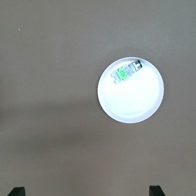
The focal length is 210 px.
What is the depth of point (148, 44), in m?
0.57
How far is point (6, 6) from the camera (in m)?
0.55
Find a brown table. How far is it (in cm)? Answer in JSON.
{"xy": [36, 49], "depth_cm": 57.8}
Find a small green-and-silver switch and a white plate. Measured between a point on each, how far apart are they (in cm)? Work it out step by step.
Small green-and-silver switch: pixel (125, 72), depth ≈ 56.2 cm
White plate: pixel (131, 99), depth ≈ 60.5 cm
Gap in the image plane ≈ 7.3 cm
Depth gap = 60.5 - 56.2 = 4.3 cm
Straight-line distance = √(gap in the image plane² + depth gap²) = √(7.3² + 4.3²) = 8.5 cm
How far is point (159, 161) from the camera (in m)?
0.65
